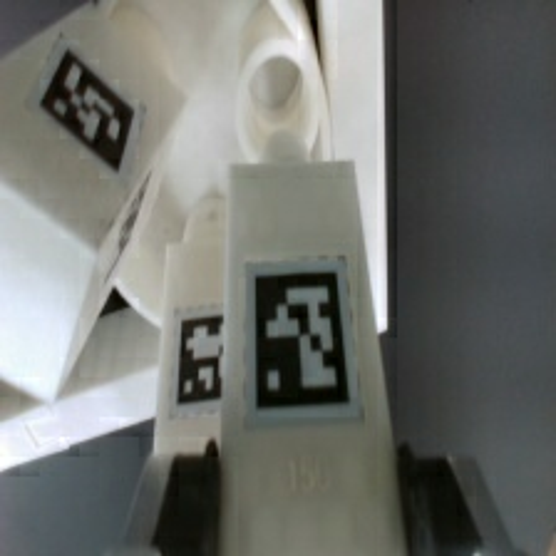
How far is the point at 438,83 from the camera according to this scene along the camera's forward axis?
0.595 ft

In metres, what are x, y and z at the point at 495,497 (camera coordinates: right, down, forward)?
(0.171, 0.101, 0.316)

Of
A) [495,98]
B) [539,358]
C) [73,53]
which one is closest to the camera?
[73,53]

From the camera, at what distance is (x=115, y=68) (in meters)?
0.12

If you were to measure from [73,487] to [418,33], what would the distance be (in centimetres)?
26.5

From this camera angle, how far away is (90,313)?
110mm

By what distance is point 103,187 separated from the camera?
0.327 ft

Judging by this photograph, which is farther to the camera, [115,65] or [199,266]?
[199,266]

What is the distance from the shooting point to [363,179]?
0.16m

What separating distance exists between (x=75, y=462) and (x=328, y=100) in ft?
0.72

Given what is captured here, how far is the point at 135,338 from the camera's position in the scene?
20.2 centimetres

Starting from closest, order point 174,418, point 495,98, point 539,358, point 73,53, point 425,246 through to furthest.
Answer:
point 73,53 < point 174,418 < point 495,98 < point 425,246 < point 539,358

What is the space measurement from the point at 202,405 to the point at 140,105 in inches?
2.38

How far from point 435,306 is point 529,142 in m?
0.07

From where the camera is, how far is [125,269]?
17.2 cm

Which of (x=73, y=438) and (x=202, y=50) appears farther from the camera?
(x=73, y=438)

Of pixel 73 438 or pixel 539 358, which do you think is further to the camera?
pixel 539 358

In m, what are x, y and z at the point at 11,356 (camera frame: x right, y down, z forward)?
(-0.068, 0.012, 0.099)

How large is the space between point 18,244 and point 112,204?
0.02m

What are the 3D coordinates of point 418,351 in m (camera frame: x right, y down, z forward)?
(0.086, 0.028, 0.247)

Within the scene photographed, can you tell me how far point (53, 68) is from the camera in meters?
0.11

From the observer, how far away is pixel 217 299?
15.5 cm
